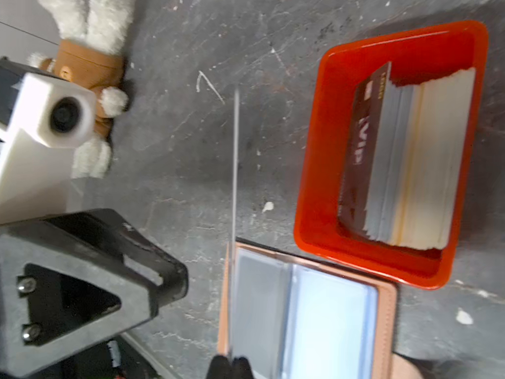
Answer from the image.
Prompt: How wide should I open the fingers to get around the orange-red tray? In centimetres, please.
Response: 9.5 centimeters

